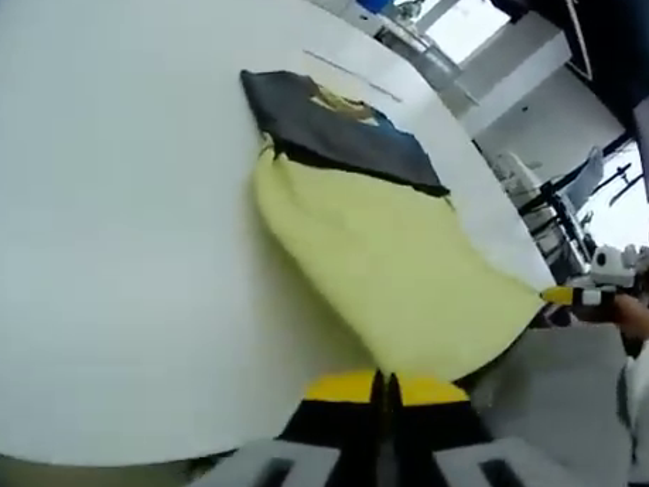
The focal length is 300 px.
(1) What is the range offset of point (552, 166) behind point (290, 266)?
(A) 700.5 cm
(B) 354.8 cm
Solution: B
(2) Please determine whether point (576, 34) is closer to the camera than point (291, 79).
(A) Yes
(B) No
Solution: B
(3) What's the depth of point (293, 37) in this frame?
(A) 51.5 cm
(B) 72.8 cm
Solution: A
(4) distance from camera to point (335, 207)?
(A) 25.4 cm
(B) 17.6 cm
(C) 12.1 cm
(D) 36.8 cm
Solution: A
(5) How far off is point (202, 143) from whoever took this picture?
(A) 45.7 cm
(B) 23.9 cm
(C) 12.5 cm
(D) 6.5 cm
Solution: B
